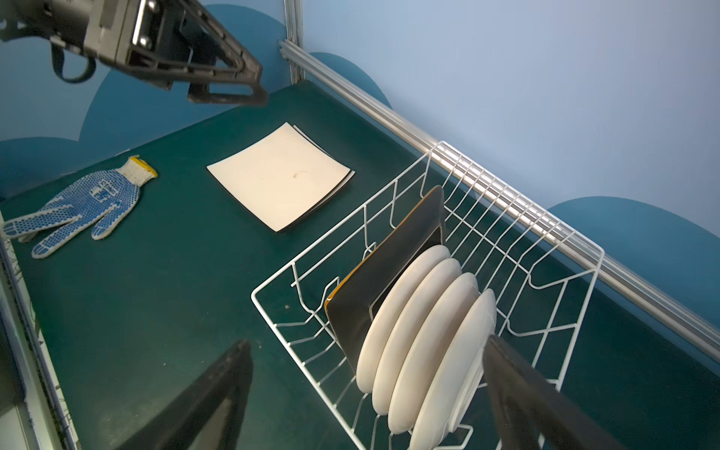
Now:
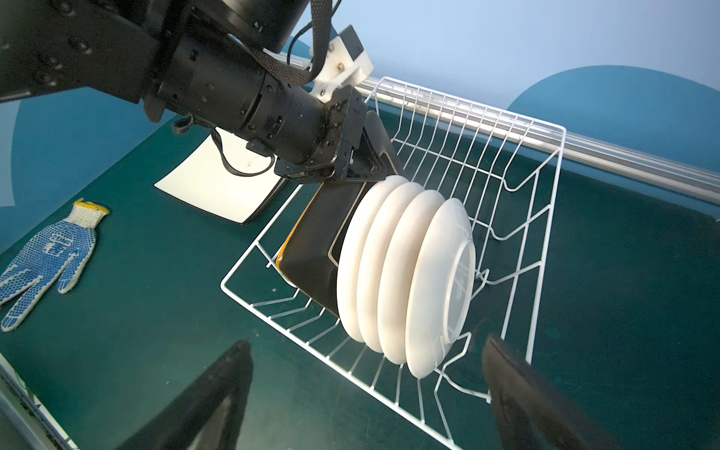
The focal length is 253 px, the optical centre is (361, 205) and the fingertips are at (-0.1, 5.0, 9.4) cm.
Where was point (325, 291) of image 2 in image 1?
[351, 337]
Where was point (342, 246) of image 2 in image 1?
[382, 303]
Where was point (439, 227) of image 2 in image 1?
[476, 318]
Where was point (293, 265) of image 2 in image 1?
[337, 307]
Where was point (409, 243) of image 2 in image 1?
[445, 322]
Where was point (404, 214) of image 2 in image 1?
[446, 292]
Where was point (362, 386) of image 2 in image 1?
[359, 446]
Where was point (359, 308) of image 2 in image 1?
[382, 366]
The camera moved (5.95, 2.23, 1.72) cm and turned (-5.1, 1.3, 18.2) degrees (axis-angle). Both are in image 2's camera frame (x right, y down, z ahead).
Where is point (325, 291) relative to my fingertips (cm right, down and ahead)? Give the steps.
Match in image 1: (351, 337)
Lens distortion: small
With the camera's turn undone = (351, 337) rotated by (5.1, -1.3, -18.2) degrees = (382, 307)
Shift in x = 382 - 325 = 57 px
Pixels from centre = 382 - 361 = 21 px
Depth = (focal length × move right - pixels from centre × move ahead) / shift = (253 × 5.95 - 21 × 1.72) / 57 = (1505.35 - 36.12) / 57 = 1469.23 / 57 = 25.8 cm
Right of the camera ≈ -3.7 cm
Down from the camera ≈ 8.2 cm
From the fingertips = (right, down, depth) - fingertips = (-3.7, 8.2, 25.8) - (-0.1, 5.0, 9.4) = (-3.6, 3.2, 16.4) cm
Between the fingers? no
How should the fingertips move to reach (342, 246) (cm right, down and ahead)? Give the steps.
Match in image 1: (382, 303)
Lens distortion: small
With the camera's turn undone = (382, 303) rotated by (5.1, -1.3, -18.2) degrees = (401, 268)
Shift in x = 401 - 342 = 59 px
Pixels from centre = 401 - 361 = 40 px
Depth = (focal length × move right - pixels from centre × move ahead) / shift = (253 × 5.95 - 40 × 1.72) / 59 = (1505.35 - 68.8) / 59 = 1436.55 / 59 = 24.3 cm
Right of the camera ≈ -1.9 cm
Down from the camera ≈ 3.7 cm
From the fingertips = (right, down, depth) - fingertips = (-1.9, 3.7, 24.3) - (-0.1, 5.0, 9.4) = (-1.8, -1.3, 14.9) cm
Between the fingers? no
